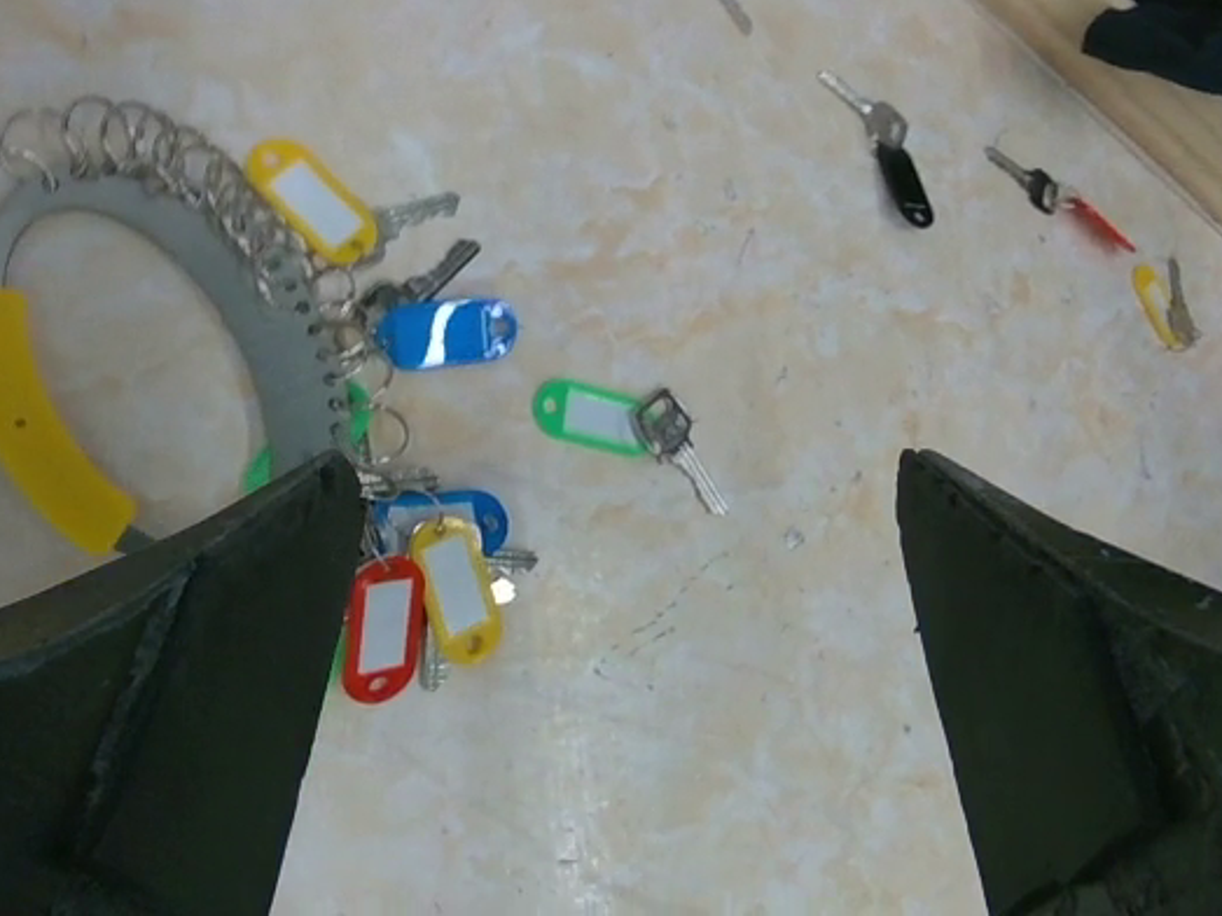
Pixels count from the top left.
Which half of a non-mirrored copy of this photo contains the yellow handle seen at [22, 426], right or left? Left.
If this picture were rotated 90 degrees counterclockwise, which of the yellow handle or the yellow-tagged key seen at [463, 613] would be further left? The yellow handle.
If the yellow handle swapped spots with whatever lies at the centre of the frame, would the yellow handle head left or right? Right.
